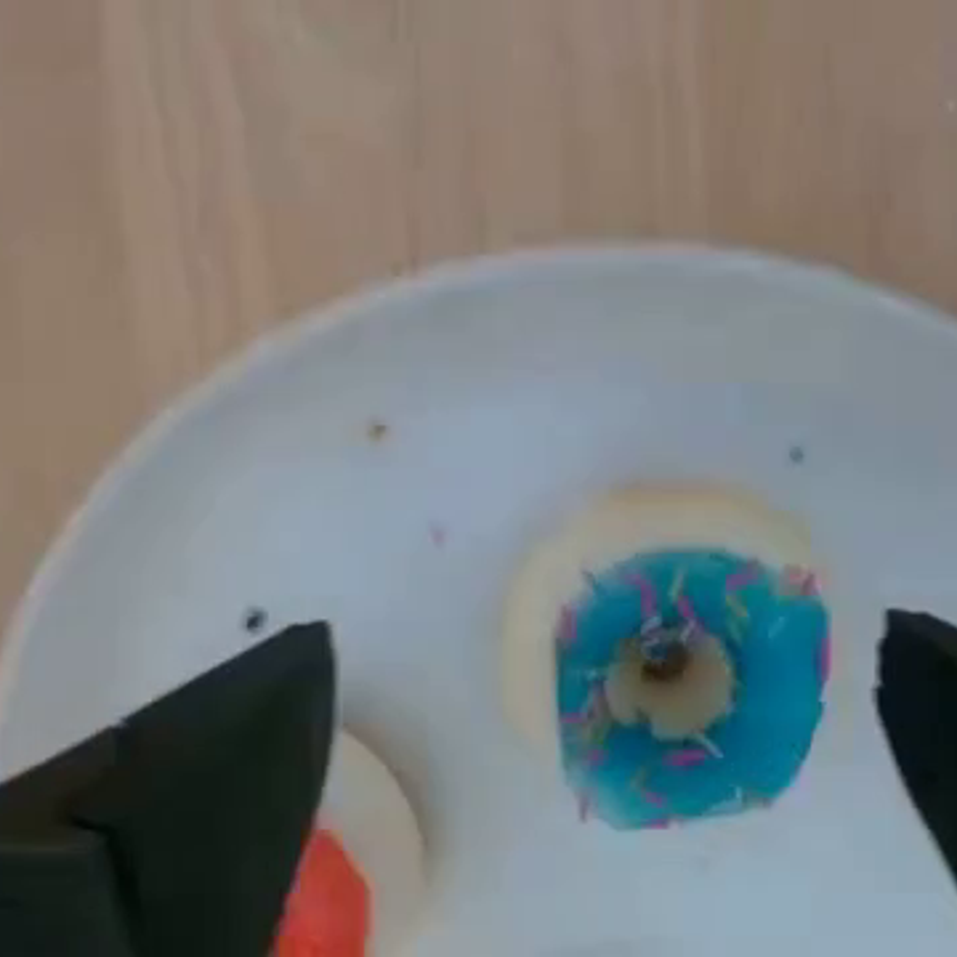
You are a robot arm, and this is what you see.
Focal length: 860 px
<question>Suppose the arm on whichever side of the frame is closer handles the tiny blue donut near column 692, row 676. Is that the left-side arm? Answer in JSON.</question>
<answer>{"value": "no"}</answer>
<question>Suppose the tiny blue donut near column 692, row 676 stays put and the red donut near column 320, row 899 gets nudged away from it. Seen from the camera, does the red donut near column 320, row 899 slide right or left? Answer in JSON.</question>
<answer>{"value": "left"}</answer>
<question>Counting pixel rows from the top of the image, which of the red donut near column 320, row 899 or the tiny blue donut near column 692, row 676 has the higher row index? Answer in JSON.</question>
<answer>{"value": "the red donut"}</answer>
